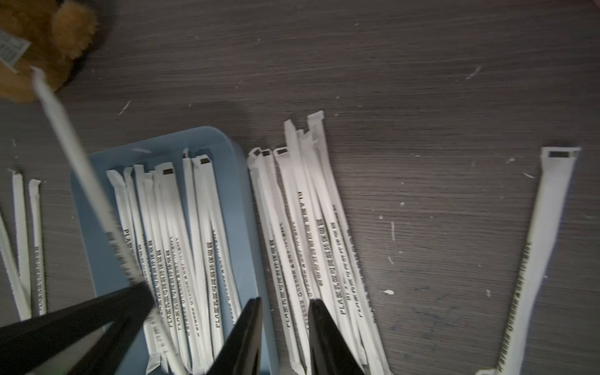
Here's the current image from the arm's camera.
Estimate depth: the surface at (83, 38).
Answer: 22.9 cm, roughly.
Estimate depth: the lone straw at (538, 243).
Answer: 16.7 cm, roughly.
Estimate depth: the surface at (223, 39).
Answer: 21.0 cm, roughly.
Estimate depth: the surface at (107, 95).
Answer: 24.9 cm, roughly.
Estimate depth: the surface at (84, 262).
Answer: 29.0 cm, roughly.
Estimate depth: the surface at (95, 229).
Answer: 22.5 cm, roughly.
